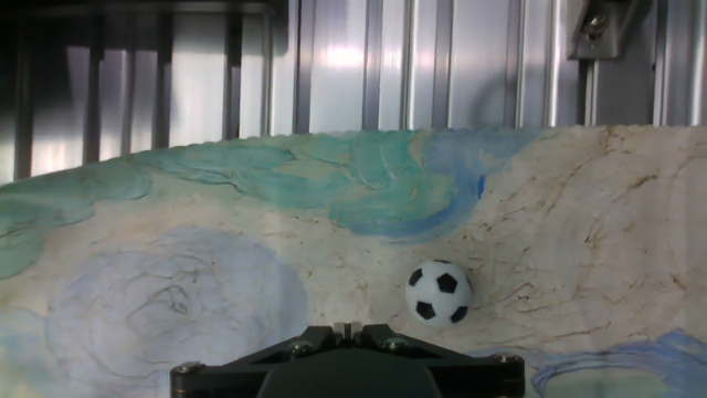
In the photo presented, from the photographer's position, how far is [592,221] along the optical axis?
277mm

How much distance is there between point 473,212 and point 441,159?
0.113 ft

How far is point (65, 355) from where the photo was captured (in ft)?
0.917

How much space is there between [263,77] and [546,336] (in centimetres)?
21.4

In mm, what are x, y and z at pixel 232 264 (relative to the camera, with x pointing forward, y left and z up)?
(279, 69, -39)

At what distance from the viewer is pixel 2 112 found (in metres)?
0.284

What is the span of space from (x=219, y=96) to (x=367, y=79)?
8.4 cm

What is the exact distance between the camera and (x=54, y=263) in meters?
0.278

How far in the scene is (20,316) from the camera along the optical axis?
0.279m

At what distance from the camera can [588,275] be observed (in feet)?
0.911

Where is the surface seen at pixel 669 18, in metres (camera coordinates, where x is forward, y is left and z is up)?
(0.278, -0.174, 0.098)

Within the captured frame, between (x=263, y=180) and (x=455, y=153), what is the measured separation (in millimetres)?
109

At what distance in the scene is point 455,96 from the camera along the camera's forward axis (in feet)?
0.919

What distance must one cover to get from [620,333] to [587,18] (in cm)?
17.3

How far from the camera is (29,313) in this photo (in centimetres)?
27.9

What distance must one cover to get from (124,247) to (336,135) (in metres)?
0.134

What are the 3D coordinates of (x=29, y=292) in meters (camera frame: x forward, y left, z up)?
(0.278, 0.182, -0.055)

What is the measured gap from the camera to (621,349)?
0.911ft
